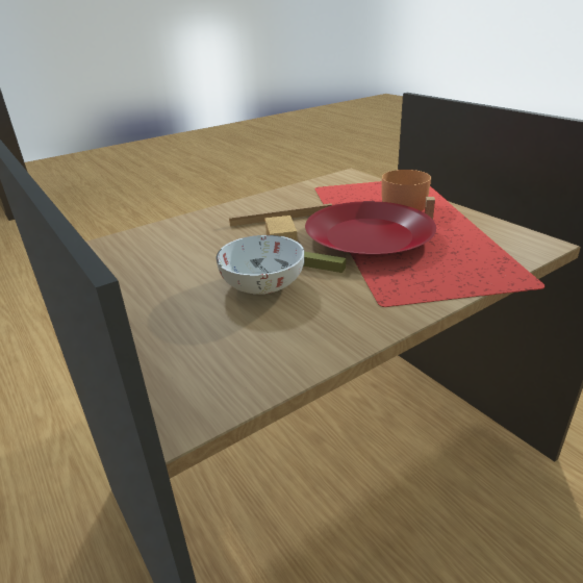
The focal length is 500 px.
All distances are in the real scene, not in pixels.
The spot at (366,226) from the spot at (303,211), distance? ~16.5 cm
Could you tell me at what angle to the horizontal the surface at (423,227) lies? ~30°
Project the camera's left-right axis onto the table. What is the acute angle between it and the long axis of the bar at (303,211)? ~13°
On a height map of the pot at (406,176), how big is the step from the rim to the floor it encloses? ~7.2 cm
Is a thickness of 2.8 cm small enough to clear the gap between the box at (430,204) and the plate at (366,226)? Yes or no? No
